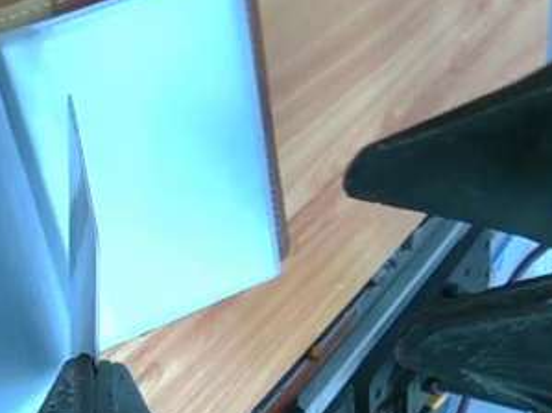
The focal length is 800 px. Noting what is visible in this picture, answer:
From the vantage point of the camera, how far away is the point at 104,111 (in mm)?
199

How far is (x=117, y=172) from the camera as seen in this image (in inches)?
8.08

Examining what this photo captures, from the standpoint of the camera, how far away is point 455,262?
52.1cm

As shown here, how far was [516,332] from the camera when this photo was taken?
154 millimetres

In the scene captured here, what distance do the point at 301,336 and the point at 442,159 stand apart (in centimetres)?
18.2

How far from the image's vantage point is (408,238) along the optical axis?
474 mm

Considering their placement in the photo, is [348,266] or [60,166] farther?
[348,266]

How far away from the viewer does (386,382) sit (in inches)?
17.65

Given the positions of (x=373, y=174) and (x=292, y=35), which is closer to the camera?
(x=373, y=174)

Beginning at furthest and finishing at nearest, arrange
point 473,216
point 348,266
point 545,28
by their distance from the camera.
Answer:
point 545,28, point 348,266, point 473,216

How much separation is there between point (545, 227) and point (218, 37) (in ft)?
0.319

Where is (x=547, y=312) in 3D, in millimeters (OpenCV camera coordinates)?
(47, 19, 153)

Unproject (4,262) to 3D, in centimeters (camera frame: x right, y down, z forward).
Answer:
(-6.5, 1.3, 18.4)

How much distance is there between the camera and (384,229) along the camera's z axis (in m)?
0.438

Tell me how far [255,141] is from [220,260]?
0.035 metres

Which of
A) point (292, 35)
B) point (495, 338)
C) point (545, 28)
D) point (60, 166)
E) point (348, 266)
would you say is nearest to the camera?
point (495, 338)

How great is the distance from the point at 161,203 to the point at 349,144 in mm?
180

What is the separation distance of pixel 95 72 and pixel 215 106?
35mm

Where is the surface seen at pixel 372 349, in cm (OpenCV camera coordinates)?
(5.0, 7.8, 44.6)

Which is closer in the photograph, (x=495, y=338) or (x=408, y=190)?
(x=495, y=338)

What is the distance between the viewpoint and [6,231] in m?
0.184

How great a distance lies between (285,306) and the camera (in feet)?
1.147

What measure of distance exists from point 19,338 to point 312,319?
20.1 centimetres
